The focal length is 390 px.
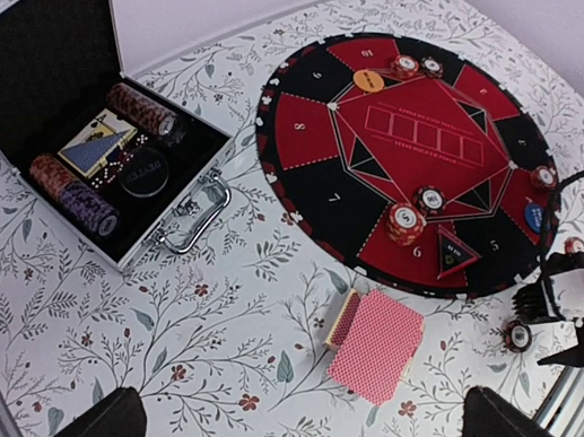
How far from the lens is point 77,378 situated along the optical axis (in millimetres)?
334

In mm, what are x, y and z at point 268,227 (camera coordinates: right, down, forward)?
(-27, 10, 435)

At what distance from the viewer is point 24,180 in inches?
15.41

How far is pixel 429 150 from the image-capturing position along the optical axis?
510 mm

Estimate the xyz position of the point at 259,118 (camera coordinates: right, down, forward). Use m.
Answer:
(-0.044, -0.135, 0.506)

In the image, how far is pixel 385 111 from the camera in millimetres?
536

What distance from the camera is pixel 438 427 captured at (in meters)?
0.346

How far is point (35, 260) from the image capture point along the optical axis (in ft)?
1.260

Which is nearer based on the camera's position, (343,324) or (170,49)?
(343,324)

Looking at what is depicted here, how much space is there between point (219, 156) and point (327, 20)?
14.91 inches

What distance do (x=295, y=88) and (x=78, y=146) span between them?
1.017 ft

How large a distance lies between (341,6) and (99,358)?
70.5 cm

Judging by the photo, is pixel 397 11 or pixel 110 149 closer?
pixel 110 149

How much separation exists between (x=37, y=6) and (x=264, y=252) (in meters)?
0.359

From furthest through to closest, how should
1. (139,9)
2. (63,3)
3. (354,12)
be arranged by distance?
(354,12) > (139,9) > (63,3)

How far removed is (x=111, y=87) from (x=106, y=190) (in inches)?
6.15

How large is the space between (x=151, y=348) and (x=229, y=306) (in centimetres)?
9.3

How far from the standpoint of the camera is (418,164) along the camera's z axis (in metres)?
0.496

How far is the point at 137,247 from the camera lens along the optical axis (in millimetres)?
378

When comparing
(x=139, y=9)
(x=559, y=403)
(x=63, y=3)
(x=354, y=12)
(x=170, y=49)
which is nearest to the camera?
(x=63, y=3)

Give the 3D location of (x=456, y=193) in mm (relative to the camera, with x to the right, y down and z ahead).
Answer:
(220, -33, 482)

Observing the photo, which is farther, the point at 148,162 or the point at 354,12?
the point at 354,12

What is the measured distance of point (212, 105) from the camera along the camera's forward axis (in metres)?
0.511
